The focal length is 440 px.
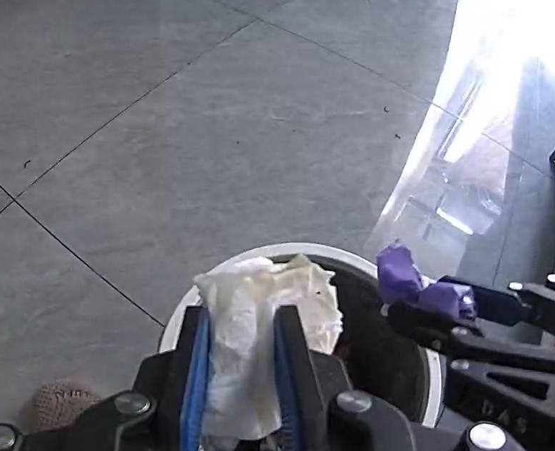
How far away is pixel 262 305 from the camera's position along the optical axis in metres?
0.12

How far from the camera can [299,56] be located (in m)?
1.03

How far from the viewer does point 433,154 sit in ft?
2.99

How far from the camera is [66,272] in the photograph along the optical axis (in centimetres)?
62.7

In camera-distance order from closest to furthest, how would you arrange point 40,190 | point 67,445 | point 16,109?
point 67,445 → point 40,190 → point 16,109

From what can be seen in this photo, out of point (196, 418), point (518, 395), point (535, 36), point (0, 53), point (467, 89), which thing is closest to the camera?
point (196, 418)

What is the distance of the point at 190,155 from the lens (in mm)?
799

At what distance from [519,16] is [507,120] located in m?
0.85

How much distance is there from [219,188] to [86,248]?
0.25 m

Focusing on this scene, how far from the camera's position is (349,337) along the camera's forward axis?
18.00 inches

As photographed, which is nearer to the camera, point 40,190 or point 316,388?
point 316,388

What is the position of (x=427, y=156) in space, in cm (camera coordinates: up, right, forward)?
(14.4, 32.4, 90.2)

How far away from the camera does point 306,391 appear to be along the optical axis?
0.283ft

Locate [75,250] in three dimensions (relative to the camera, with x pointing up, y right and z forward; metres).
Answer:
(-0.043, -0.321, 0.651)

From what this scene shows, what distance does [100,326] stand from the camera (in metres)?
0.59

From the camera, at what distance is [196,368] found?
93 mm

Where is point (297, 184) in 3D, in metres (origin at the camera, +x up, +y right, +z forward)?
(0.074, 0.037, 0.799)

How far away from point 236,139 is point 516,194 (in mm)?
638

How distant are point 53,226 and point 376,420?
712mm

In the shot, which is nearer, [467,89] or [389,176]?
[389,176]

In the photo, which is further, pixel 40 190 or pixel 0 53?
pixel 0 53

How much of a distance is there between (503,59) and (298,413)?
1496mm

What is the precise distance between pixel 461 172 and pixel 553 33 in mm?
1246
